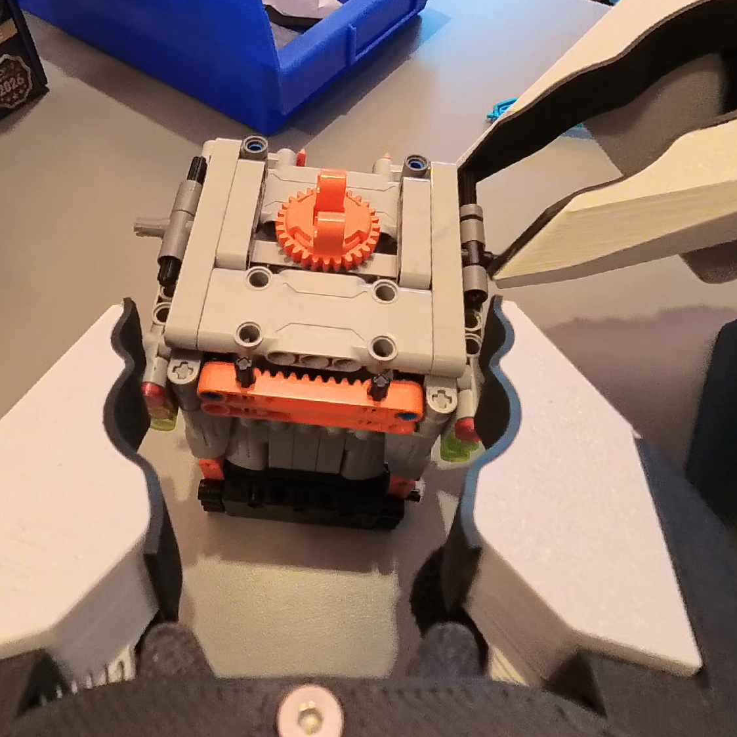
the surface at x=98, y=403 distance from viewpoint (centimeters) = 9.0
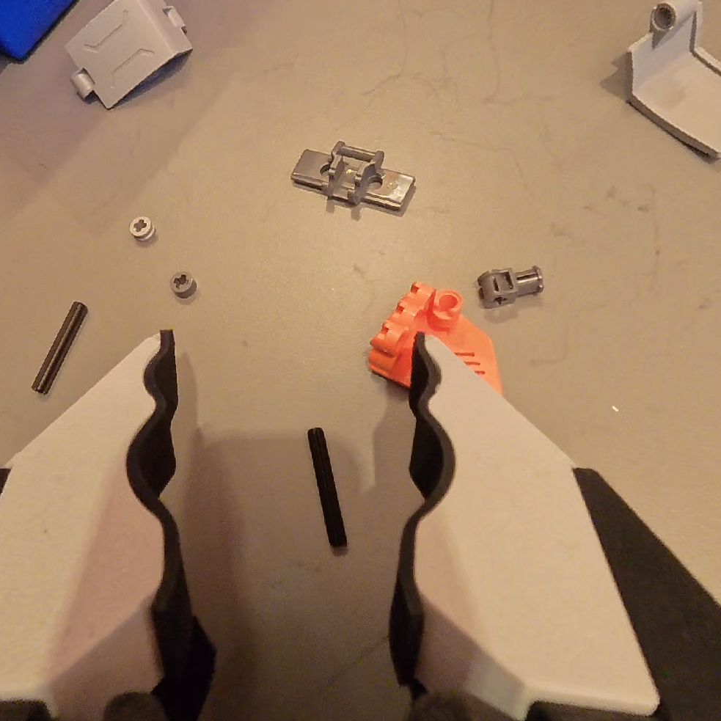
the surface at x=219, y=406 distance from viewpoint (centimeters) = 16.7
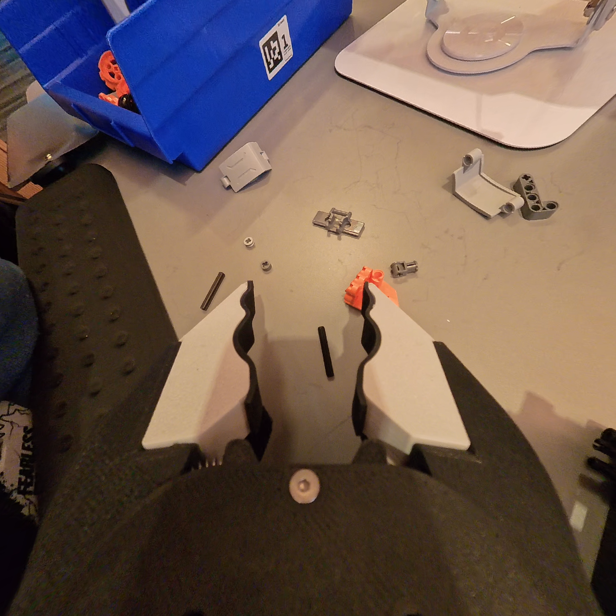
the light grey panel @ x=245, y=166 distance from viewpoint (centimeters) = 21.8
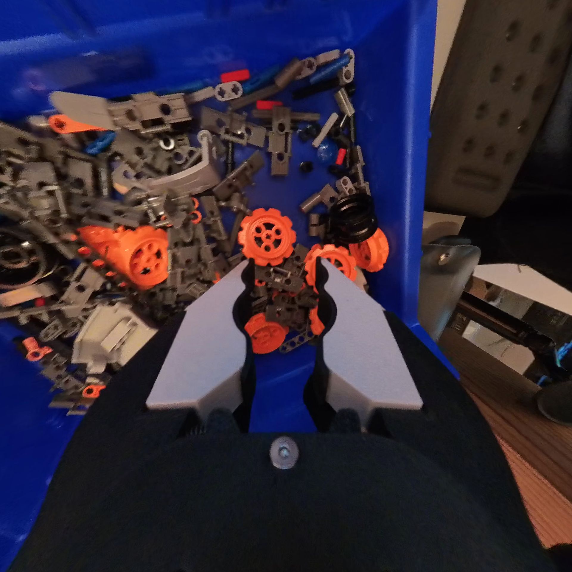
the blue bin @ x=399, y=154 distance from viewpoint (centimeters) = 14.3
